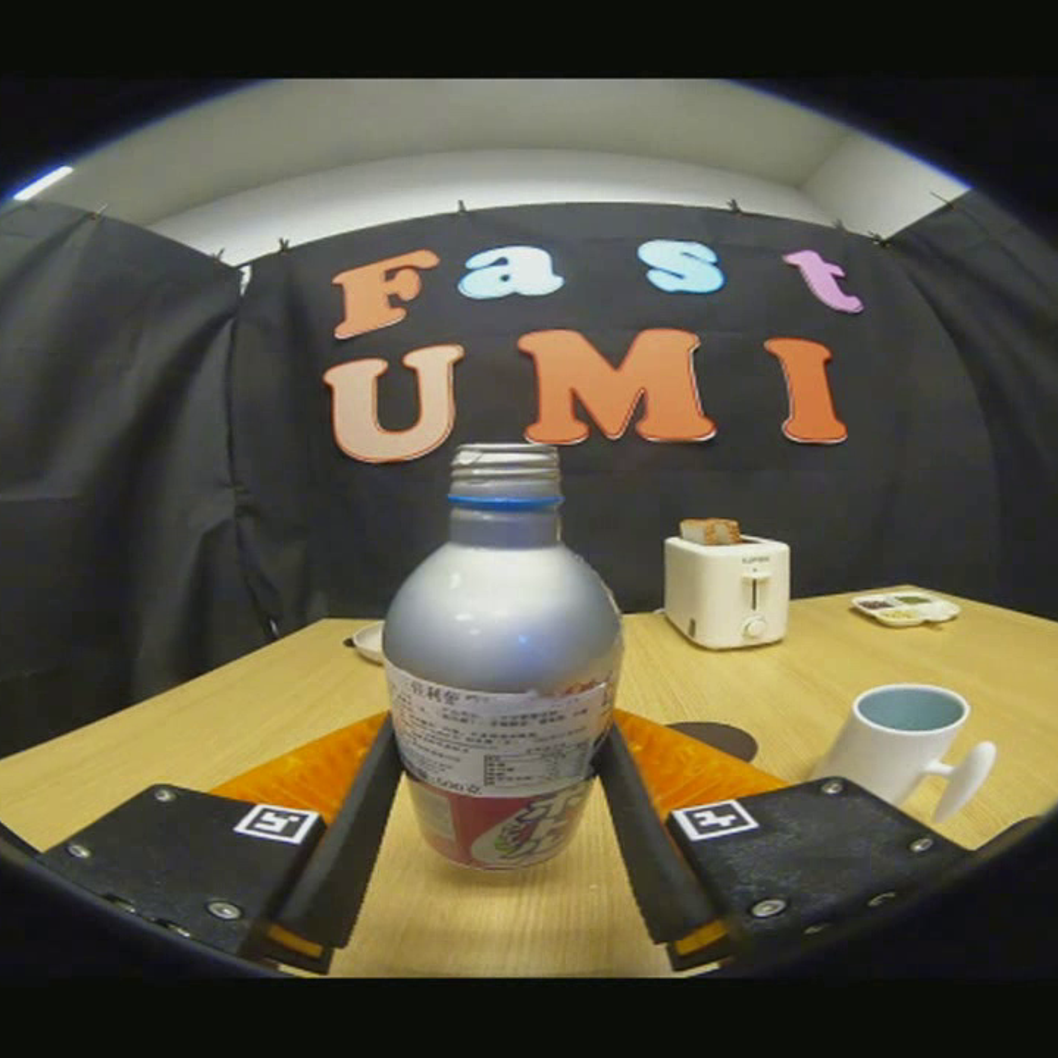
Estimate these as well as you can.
Prompt: is the silver juice bottle seen at [501, 644] over 3.4cm wide
Response: Yes

Prompt: Which lies at the greater depth: the dark coaster seen at [723, 736] or the silver juice bottle seen at [501, 644]? Reply in plain English.
Response: Ranking the dark coaster seen at [723, 736] and the silver juice bottle seen at [501, 644] by depth, the farther comes out as the dark coaster.

Prompt: Measure how far the silver juice bottle seen at [501, 644] and the dark coaster seen at [723, 736] are from each other. Round it. Reply in plain English.
Response: The silver juice bottle seen at [501, 644] and the dark coaster seen at [723, 736] sit about 34cm from each other.

